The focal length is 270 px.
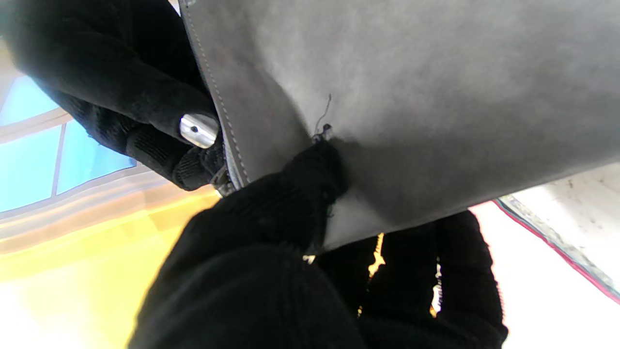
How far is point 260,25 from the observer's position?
131 millimetres

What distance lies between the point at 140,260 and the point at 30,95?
649 millimetres

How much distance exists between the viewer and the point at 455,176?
0.324ft

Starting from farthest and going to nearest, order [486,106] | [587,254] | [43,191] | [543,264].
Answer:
[43,191] > [543,264] > [587,254] > [486,106]

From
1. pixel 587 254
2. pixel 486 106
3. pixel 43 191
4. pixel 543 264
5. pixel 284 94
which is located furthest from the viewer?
pixel 43 191

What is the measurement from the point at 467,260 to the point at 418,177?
0.153ft

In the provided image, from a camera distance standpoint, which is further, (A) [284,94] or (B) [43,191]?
(B) [43,191]

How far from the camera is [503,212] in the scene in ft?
0.676

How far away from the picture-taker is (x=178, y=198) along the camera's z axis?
54.8cm

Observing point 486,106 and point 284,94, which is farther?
point 284,94

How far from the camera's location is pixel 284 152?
115 mm

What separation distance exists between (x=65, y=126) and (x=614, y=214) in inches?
37.08

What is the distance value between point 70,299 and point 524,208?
27.15 inches

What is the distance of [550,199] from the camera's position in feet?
0.534

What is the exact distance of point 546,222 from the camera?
172mm

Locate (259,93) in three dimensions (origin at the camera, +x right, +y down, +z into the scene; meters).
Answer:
(-0.023, -0.039, 0.124)

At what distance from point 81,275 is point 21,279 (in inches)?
4.94

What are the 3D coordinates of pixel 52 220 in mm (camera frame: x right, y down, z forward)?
(-540, 91, 550)

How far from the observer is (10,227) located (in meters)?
0.549

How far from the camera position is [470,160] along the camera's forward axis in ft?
0.316

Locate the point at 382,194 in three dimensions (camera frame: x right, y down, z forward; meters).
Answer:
(0.030, 0.007, 0.108)

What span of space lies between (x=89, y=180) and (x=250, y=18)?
646mm

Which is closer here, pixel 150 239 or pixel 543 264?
pixel 543 264
